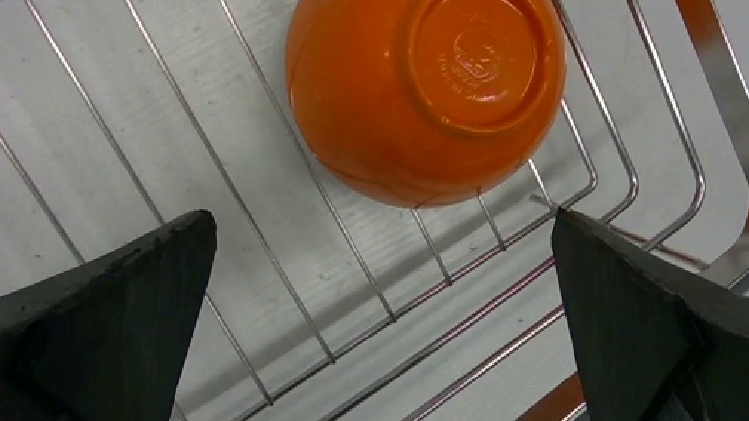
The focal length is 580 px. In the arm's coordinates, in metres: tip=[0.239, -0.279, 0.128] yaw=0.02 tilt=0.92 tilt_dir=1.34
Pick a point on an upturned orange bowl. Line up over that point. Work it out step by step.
Upturned orange bowl: at (424, 68)
Spot straight below the gripper: (307, 217)
Offset right in the image ≈ 0.025 m
Offset up in the image ≈ 0.053 m
Image right, in the arm's axes = (cos(yaw), sin(yaw)) = (cos(0.02), sin(0.02)) = (1.000, 0.020)
Image up, in the arm's axes = (-sin(yaw), cos(yaw)) = (-0.020, 1.000)
Move = offset right × image right + offset up × image up = 0.025 × (1.000, 0.020) + 0.053 × (-0.020, 1.000) = (0.024, 0.053) m
New position = tip + move = (0.239, -0.279) + (0.024, 0.053) = (0.263, -0.226) m
Length of the move = √(0.024² + 0.053²) = 0.058 m
Lined up before the move (within 0.02 m)? 0.058 ≥ 0.02, so no
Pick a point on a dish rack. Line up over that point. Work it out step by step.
Dish rack: at (696, 89)
Spot straight below the gripper: (307, 217)
Offset right in the image ≈ 0.220 m
Offset up in the image ≈ 0.068 m
Image right, in the arm's axes = (cos(yaw), sin(yaw)) = (cos(0.02), sin(0.02)) = (1.000, 0.020)
Image up, in the arm's axes = (-sin(yaw), cos(yaw)) = (-0.020, 1.000)
Move = offset right × image right + offset up × image up = 0.220 × (1.000, 0.020) + 0.068 × (-0.020, 1.000) = (0.219, 0.072) m
New position = tip + move = (0.239, -0.279) + (0.219, 0.072) = (0.458, -0.207) m
Length of the move = √(0.219² + 0.072²) = 0.231 m
Lined up before the move (within 0.02 m)? 0.231 ≥ 0.02, so no
